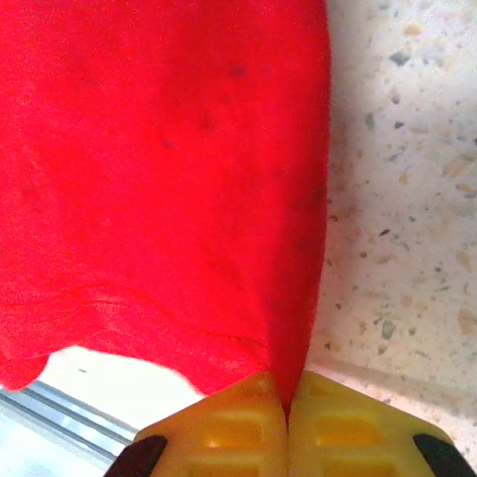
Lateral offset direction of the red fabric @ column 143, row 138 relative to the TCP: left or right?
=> Left
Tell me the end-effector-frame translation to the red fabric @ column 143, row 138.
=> 0.029 meters to the left, 0.057 meters up, 0.012 meters forward
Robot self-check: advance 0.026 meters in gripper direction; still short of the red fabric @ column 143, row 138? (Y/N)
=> N
